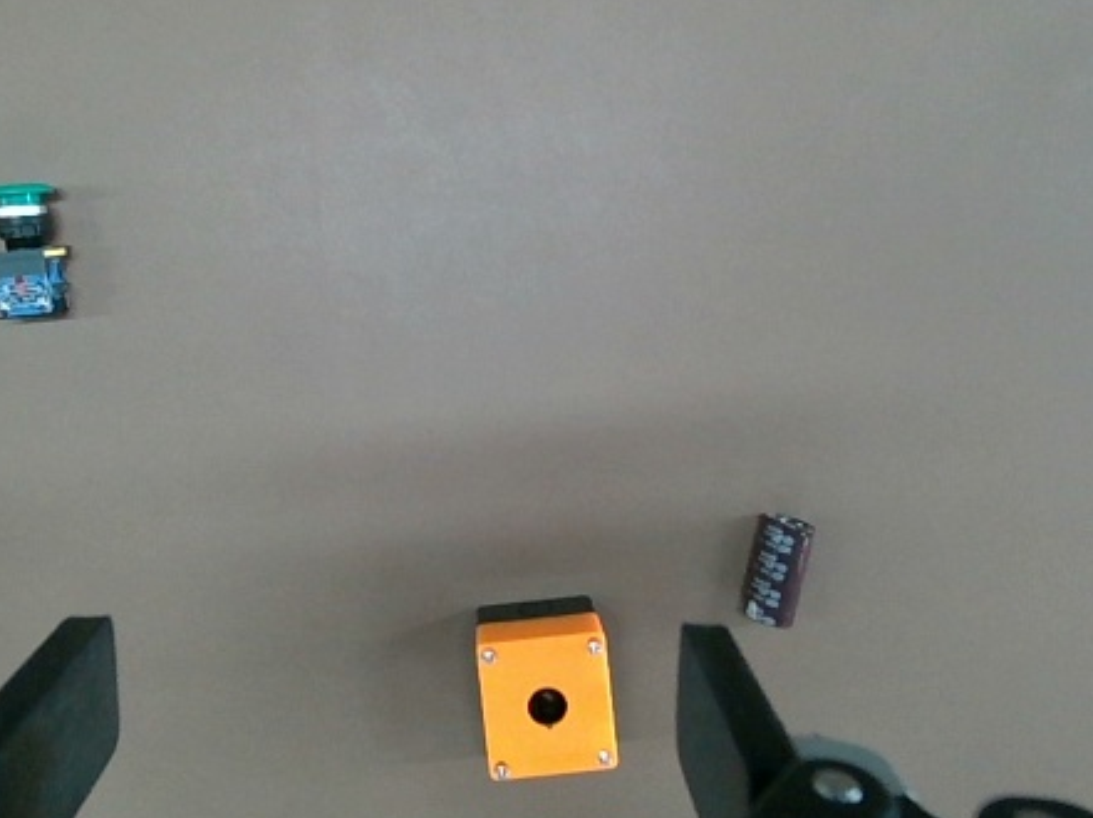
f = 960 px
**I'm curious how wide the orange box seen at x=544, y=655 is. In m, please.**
about 0.072 meters

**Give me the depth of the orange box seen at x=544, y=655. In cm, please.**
about 53.2 centimeters

